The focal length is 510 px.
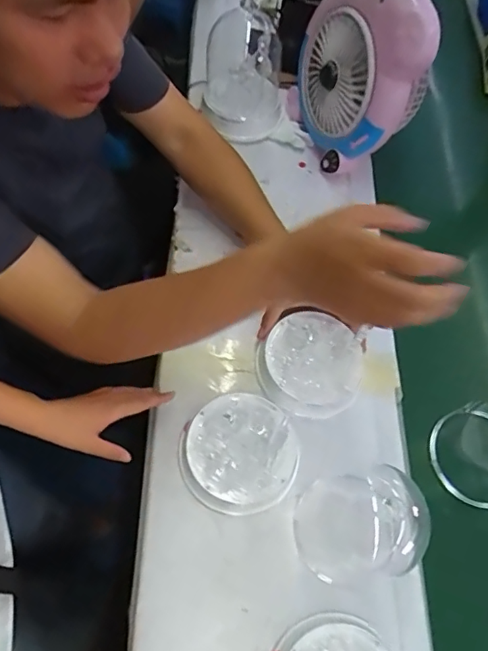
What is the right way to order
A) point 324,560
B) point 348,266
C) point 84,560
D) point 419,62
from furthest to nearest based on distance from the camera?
point 84,560
point 419,62
point 324,560
point 348,266

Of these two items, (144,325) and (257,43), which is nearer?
(144,325)

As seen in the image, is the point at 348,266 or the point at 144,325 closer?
the point at 348,266

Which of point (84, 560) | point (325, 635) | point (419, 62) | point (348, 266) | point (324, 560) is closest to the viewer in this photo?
point (348, 266)

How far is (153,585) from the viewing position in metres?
0.592

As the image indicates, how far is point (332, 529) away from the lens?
0.628 m

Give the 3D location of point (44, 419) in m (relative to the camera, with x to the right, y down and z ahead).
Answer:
(-0.214, 0.101, 0.553)

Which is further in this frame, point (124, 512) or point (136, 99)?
point (124, 512)

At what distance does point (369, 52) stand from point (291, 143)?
0.218 metres

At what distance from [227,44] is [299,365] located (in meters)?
0.627

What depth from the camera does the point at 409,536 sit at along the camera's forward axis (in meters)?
0.550

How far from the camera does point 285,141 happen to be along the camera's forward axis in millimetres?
955

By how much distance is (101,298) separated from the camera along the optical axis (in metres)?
0.568

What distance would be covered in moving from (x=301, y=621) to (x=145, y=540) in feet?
0.662

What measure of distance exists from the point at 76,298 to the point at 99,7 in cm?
28.4

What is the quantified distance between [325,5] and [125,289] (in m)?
0.651

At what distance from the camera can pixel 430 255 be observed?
1.298 feet

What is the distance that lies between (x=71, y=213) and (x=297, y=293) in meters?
0.393

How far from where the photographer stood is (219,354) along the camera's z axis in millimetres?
726

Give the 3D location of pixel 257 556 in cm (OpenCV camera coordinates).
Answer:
(1.6, 27.8, 61.8)

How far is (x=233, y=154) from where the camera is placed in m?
0.795

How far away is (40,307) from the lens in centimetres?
57.3

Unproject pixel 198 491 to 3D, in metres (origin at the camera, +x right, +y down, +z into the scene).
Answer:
(-0.056, 0.201, 0.624)
